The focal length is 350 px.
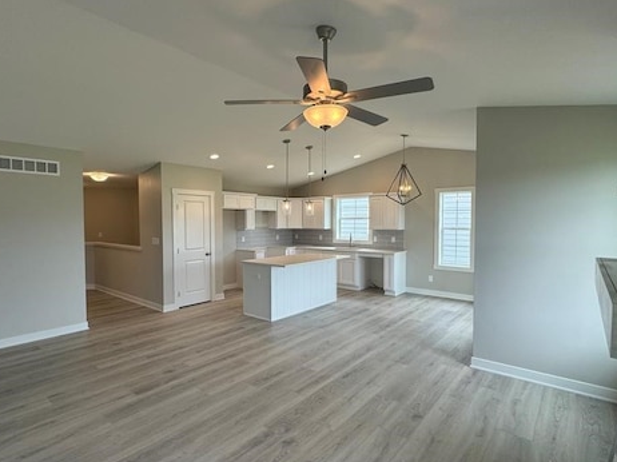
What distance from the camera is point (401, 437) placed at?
264 centimetres

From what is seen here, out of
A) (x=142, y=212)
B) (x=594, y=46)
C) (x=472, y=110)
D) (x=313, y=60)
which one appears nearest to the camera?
(x=313, y=60)

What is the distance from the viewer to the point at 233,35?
2488 millimetres

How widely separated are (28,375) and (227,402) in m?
2.19

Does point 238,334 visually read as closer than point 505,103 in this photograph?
No

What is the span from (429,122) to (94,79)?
394 cm

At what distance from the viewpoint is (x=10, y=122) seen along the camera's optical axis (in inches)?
146

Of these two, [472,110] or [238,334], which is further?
[238,334]

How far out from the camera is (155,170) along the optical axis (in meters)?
5.98

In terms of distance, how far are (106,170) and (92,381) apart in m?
3.93

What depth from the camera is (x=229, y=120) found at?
15.6 feet

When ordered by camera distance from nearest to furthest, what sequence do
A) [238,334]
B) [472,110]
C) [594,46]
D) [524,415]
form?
[594,46], [524,415], [472,110], [238,334]

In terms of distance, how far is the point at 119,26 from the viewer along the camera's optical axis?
2560 mm

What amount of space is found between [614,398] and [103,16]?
5152mm

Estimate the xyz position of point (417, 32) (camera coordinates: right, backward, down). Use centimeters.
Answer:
(67, -229, -125)

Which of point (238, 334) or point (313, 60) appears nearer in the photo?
point (313, 60)

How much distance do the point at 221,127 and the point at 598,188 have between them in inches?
168

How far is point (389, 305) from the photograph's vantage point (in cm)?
655

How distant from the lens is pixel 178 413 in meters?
2.79

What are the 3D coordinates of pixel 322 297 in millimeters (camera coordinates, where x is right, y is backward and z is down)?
(215, -6430, 1207)

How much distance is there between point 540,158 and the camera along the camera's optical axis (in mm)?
3535

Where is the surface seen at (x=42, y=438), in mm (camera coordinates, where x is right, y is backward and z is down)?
(-1954, -2394, 1518)

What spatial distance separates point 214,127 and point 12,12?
2727 mm
